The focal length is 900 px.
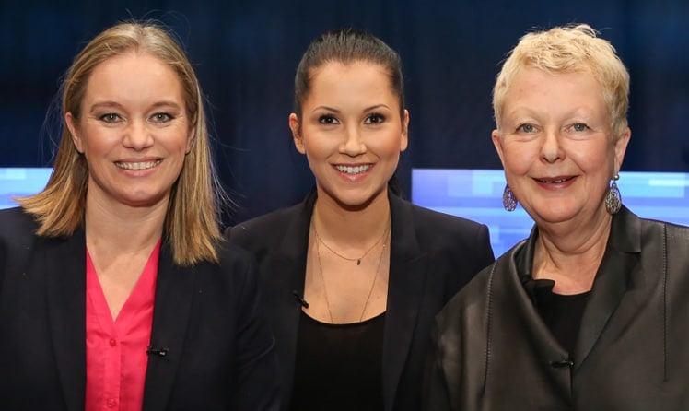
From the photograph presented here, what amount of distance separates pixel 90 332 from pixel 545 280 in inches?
50.2

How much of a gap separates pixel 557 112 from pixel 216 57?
3094mm

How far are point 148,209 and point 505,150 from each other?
1.06 meters

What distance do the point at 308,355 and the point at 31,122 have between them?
2.94 meters

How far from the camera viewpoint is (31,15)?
16.8ft

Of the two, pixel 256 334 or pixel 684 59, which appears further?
pixel 684 59

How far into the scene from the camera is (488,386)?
8.03 ft

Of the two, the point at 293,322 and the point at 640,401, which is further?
the point at 293,322

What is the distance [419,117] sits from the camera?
5066 mm

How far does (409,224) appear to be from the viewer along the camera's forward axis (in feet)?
10.4

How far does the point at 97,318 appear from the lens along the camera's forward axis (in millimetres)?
2518

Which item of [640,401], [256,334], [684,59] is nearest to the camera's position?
[640,401]

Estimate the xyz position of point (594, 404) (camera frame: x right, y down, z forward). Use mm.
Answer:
(631, 501, 2266)

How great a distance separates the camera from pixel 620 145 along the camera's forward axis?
8.07ft

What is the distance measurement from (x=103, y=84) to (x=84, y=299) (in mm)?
608

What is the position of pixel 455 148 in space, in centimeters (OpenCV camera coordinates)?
(63, -32, 507)

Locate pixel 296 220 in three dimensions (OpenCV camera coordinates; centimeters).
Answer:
(-17, 5, 319)

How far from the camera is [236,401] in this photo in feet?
8.77

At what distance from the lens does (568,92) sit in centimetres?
237

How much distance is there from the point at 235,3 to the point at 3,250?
115 inches

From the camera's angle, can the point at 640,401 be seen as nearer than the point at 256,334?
Yes

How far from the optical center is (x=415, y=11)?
504cm

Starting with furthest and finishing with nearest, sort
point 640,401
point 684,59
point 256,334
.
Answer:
point 684,59
point 256,334
point 640,401
